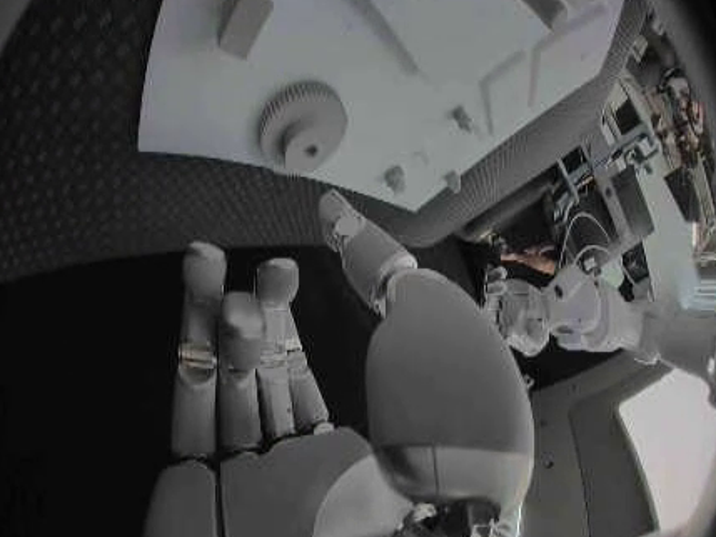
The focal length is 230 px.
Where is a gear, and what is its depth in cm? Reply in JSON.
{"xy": [299, 124], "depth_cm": 11.5}
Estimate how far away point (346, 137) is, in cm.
16.4
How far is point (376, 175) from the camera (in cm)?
23.3
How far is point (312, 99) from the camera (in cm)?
11.1
